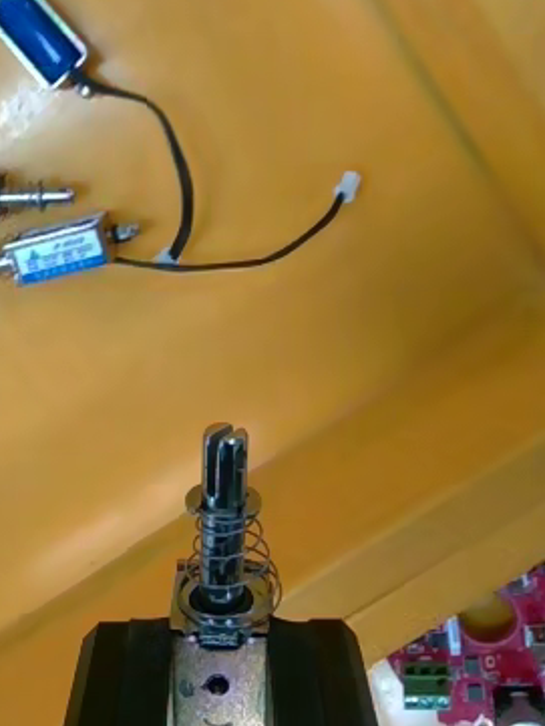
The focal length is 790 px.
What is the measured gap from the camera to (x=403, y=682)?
0.927ft

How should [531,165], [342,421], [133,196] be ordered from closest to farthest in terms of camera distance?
[531,165]
[133,196]
[342,421]

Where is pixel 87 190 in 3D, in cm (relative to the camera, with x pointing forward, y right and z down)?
(23.5, -5.7, -5.3)

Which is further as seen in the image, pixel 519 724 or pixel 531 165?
pixel 519 724

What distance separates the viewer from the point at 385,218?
9.55 inches

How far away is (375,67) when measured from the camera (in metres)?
0.23

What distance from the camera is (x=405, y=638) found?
213mm

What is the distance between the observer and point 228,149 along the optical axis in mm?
233

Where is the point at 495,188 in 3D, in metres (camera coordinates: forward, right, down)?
(0.240, 0.068, -0.053)

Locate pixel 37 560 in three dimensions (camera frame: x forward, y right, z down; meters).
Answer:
(0.275, -0.081, 0.067)

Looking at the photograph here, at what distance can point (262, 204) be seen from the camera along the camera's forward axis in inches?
9.42

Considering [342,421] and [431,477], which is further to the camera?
[342,421]

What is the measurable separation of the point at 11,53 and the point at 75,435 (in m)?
0.12

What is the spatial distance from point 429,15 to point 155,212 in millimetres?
97

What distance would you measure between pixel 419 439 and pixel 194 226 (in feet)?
0.30

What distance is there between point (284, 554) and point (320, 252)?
0.09m

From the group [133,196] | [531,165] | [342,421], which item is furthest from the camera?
[342,421]

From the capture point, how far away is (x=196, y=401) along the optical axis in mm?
259

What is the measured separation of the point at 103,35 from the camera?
8.66 inches

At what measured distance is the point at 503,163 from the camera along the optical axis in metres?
0.22

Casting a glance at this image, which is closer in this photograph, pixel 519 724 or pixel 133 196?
pixel 133 196

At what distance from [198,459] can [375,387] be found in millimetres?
63

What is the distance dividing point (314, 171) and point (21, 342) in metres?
0.11
